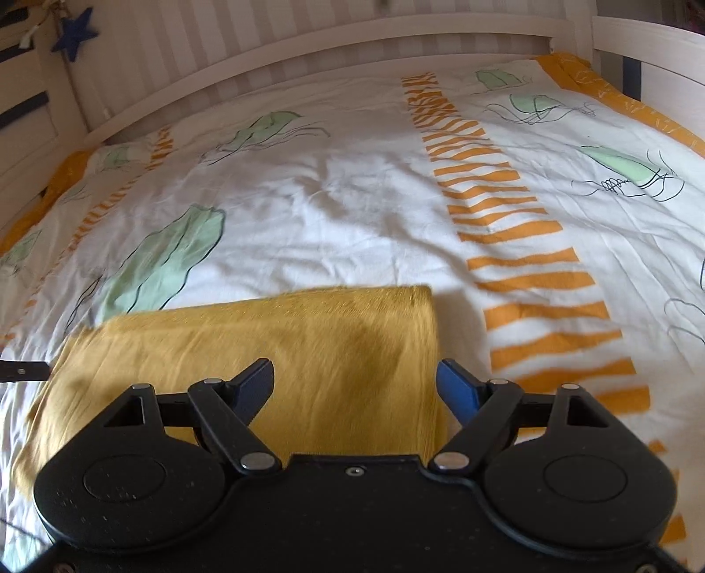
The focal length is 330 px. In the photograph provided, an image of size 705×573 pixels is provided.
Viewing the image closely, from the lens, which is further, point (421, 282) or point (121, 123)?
point (121, 123)

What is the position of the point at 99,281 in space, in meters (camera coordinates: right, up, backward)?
(-0.400, 0.010, -0.397)

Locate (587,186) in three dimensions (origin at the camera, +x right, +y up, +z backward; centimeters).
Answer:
(24.7, 10.9, -27.7)

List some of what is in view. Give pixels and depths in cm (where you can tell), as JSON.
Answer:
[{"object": "white duvet", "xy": [361, 211], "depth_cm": 32.6}, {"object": "white wooden bed rail", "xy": [308, 48], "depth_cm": 77.1}, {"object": "blue star", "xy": [74, 31]}]

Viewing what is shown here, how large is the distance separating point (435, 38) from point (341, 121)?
50.0cm

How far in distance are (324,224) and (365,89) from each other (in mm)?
640

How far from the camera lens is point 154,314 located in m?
0.28

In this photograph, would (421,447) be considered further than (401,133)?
No

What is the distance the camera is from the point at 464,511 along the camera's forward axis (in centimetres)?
4.3

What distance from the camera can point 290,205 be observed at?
37.1cm

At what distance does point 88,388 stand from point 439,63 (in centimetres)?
104.6

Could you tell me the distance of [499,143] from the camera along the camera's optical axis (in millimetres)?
385

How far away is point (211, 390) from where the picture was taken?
0.284ft

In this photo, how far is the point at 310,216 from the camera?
337mm

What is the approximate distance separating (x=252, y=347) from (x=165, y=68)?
1.16m

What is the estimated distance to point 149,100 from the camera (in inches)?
33.39

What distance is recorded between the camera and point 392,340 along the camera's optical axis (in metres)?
0.20

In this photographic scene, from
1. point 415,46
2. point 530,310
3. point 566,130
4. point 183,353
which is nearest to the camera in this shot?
point 530,310
